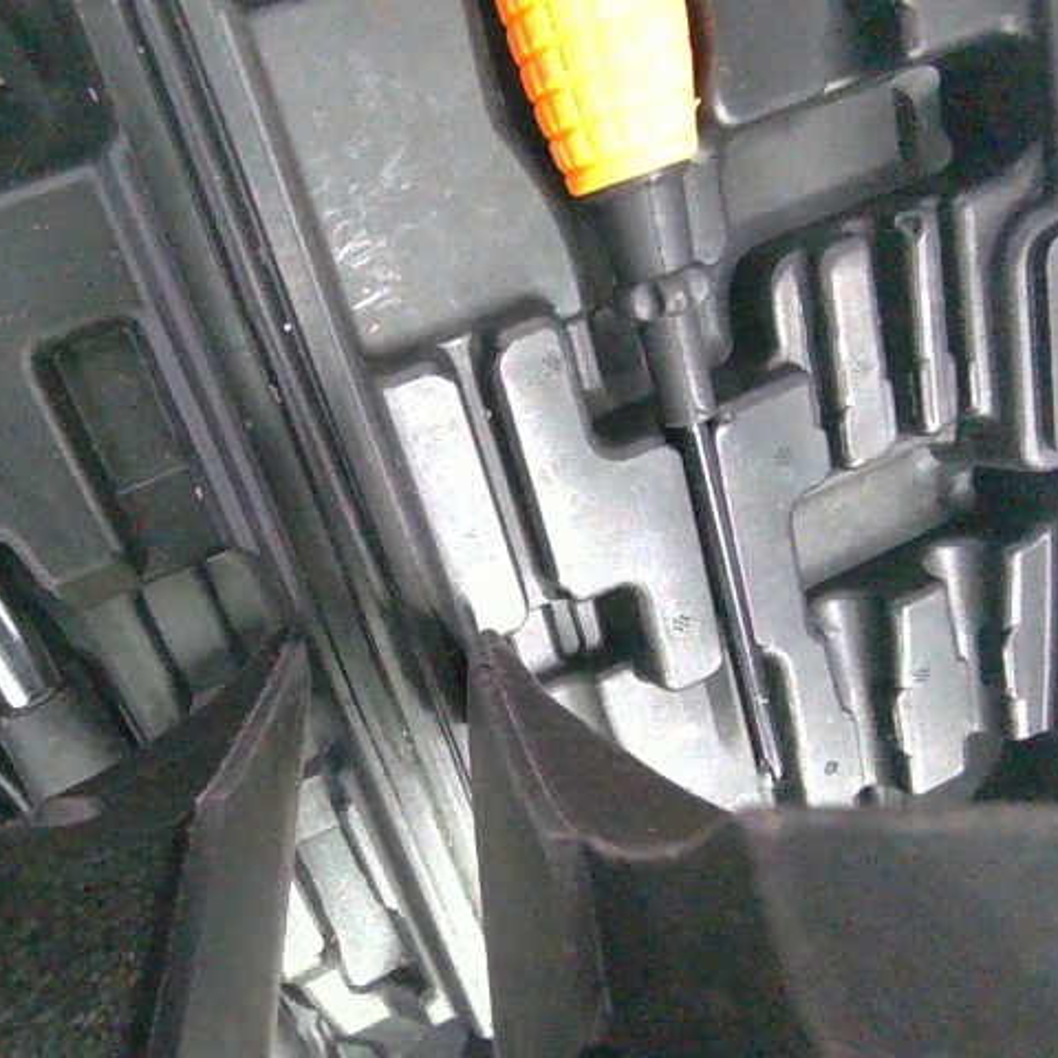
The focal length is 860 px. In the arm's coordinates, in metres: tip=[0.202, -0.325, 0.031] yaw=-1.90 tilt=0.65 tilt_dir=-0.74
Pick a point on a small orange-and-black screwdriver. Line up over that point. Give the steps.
Small orange-and-black screwdriver: at (605, 65)
Spot straight below the gripper: (385, 648)
Offset right in the picture ≈ 0.031 m
Offset up in the picture ≈ 0.092 m
Picture right, in the arm's axes = (cos(yaw), sin(yaw)) = (cos(-1.90), sin(-1.90)) = (-0.323, -0.946)
Picture up, in the arm's axes = (-sin(yaw), cos(yaw)) = (0.946, -0.323)
Move = offset right × picture right + offset up × picture up = 0.031 × (-0.323, -0.946) + 0.092 × (0.946, -0.323) = (0.077, -0.059) m
Goal = tip + move = (0.202, -0.325) + (0.077, -0.059) = (0.279, -0.384) m
Length of the move = √(0.077² + (-0.059)²) = 0.097 m
Lined up already (within 0.02 m)? 0.097 ≥ 0.02, so no
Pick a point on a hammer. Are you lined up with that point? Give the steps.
Hammer: at (60, 737)
Spot straight below the gripper: (385, 648)
Offset right in the picture ≈ -0.054 m
Offset up in the picture ≈ -0.009 m
Picture right, in the arm's axes = (cos(yaw), sin(yaw)) = (cos(-1.90), sin(-1.90)) = (-0.323, -0.946)
Picture up, in the arm's axes = (-sin(yaw), cos(yaw)) = (0.946, -0.323)
Move = offset right × picture right + offset up × picture up = -0.054 × (-0.323, -0.946) + (-0.009) × (0.946, -0.323) = (0.009, 0.054) m
Goal = tip + move = (0.202, -0.325) + (0.009, 0.054) = (0.211, -0.271) m
Length of the move = √(0.009² + 0.054²) = 0.055 m
Lined up (within 0.02 m)? 0.055 ≥ 0.02, so no
